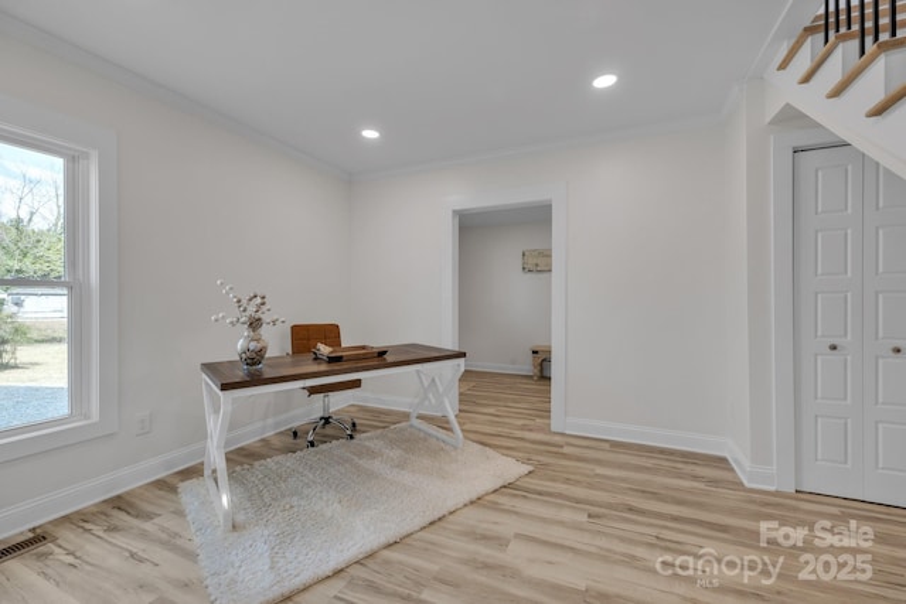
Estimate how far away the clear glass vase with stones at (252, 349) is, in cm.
208.8
